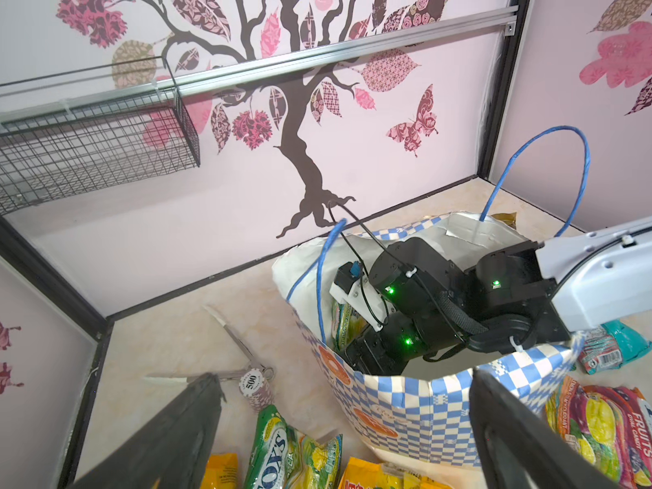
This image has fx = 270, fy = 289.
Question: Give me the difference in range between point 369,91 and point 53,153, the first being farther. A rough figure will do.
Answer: 178 millimeters.

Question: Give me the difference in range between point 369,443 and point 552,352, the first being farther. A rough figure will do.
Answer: 149 millimeters.

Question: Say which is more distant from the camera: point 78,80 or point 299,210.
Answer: Point 299,210.

